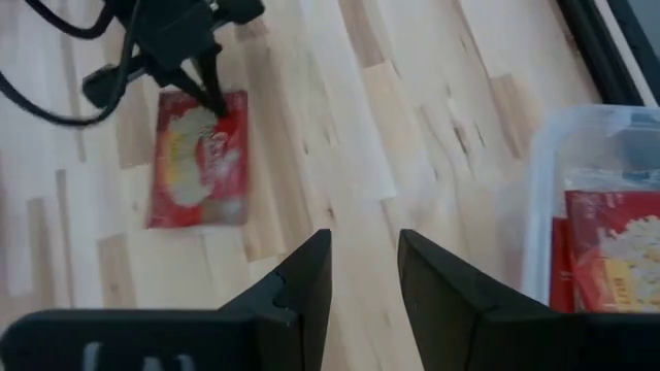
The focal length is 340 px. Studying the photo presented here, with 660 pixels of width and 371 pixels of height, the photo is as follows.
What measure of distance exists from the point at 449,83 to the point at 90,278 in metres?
0.438

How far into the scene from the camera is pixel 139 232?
364mm

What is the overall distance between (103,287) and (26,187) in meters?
0.169

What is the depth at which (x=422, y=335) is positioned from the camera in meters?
0.084

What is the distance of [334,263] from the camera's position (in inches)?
12.76

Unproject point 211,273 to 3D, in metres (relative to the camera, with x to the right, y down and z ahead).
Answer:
(-0.123, 0.089, 0.341)

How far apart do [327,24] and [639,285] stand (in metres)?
0.366

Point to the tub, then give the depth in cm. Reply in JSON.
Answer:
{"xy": [548, 206], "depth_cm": 20.6}

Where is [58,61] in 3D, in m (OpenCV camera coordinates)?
(-0.357, -0.164, 0.431)

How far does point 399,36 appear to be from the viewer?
36.3 centimetres

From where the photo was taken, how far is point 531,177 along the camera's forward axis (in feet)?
0.699

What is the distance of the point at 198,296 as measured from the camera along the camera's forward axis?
1.109 ft

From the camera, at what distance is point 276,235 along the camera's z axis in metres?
0.339

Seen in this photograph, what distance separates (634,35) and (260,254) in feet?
1.373

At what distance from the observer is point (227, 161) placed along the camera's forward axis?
36.3cm
